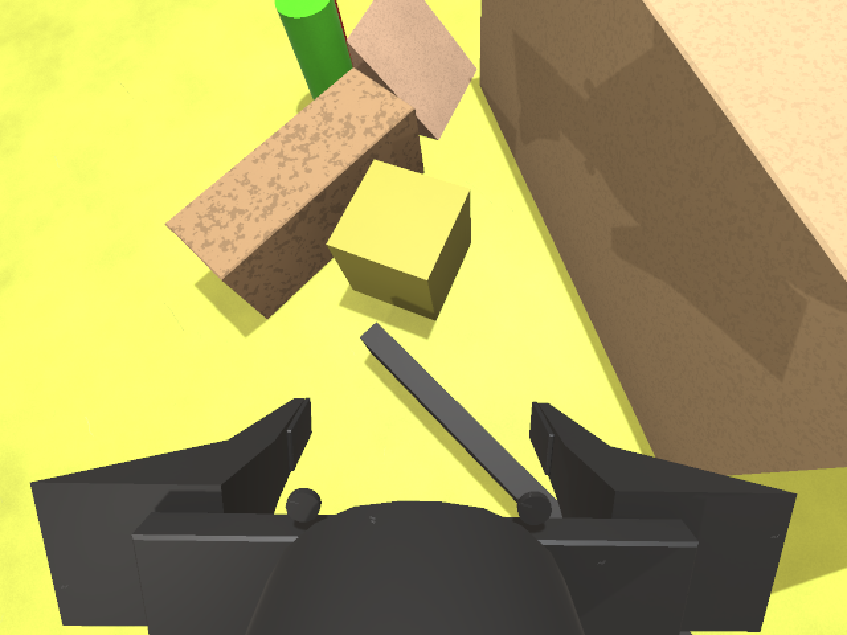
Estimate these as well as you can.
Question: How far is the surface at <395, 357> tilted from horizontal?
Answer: about 0 degrees

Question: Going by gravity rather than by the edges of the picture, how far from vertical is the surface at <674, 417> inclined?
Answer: about 0 degrees

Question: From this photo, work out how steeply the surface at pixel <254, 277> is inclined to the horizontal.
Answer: about 90 degrees

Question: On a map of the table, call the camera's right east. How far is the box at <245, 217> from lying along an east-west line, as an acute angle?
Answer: about 47 degrees

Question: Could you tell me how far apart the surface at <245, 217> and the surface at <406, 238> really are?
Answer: about 3.1 in

